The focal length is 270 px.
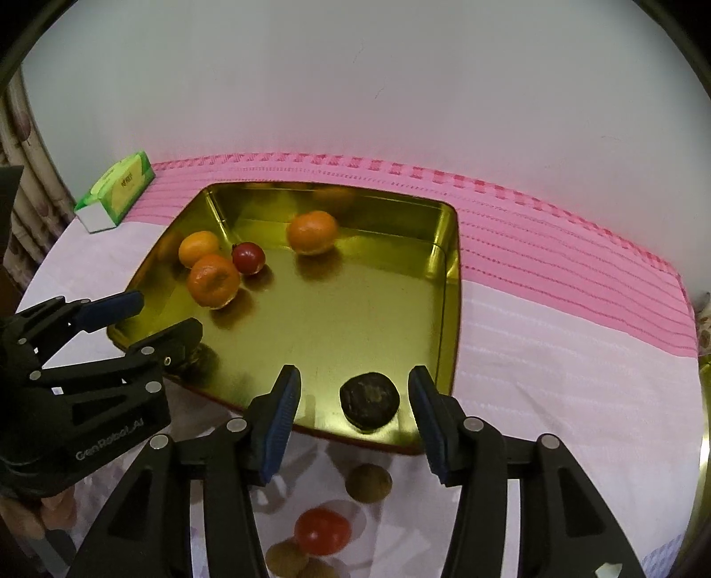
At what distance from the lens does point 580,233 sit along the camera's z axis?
240 mm

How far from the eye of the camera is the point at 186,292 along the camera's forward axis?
21.6cm

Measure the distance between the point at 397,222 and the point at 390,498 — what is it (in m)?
0.206

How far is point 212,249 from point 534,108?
35.2 cm

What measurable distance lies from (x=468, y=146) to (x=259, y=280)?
0.268 metres

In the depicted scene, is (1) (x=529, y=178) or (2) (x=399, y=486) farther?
(1) (x=529, y=178)

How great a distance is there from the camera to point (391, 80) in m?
0.223

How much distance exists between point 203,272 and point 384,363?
0.152 metres

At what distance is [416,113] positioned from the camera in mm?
248

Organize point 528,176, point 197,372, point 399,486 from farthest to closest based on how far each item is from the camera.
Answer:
point 528,176 > point 197,372 > point 399,486

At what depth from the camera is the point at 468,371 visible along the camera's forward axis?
0.569 ft

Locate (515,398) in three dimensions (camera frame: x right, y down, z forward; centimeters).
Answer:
(11.2, 6.8, 16.0)

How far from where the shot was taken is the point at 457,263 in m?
0.163

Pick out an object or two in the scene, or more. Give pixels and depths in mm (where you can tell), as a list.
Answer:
- red fruit (322, 530): 103 mm
- green box (117, 197)
- cloth (555, 356): 174 mm

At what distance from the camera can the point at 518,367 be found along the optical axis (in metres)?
0.172

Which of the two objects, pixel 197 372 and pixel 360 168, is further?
pixel 360 168

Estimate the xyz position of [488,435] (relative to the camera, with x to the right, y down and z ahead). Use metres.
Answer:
(0.040, 0.040, 0.068)

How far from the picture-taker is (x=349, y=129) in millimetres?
287
